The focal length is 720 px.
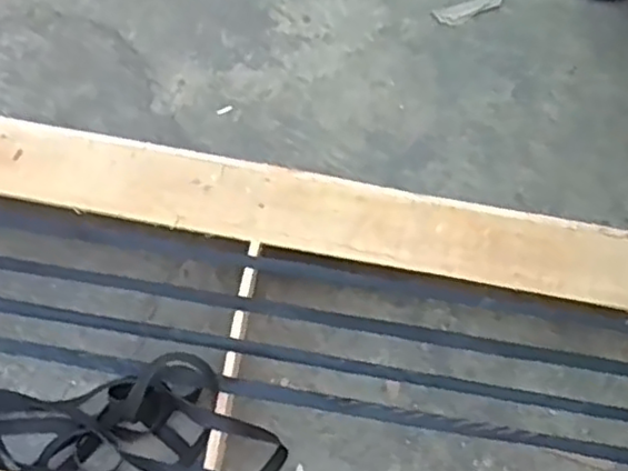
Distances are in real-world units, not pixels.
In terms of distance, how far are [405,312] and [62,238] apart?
0.702 m

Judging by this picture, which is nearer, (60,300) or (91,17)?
(60,300)

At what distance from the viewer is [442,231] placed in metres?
1.360

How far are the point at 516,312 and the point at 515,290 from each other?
0.082 meters

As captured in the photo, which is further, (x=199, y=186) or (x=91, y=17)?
(x=91, y=17)

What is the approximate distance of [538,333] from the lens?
1.432m

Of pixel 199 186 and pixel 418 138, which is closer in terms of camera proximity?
pixel 199 186

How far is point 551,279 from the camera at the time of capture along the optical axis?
135.6cm

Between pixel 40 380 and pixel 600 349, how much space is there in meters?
1.088

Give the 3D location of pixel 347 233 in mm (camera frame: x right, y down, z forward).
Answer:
(60, 0, 1370)

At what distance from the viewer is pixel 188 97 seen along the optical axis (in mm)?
1663

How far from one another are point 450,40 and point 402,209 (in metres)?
0.601

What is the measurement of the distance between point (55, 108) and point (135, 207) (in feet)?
1.502

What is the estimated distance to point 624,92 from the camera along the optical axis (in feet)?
5.667

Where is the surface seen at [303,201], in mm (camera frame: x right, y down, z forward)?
(-22, -62, 1391)

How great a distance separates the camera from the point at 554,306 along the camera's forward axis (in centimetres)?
139.8

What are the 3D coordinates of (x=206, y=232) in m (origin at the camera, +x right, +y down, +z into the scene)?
(-0.204, -0.003, 1.342)

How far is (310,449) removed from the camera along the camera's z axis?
133.6 centimetres

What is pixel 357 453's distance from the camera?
1336 millimetres

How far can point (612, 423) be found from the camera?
1.377m

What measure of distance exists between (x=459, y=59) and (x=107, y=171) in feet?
2.910
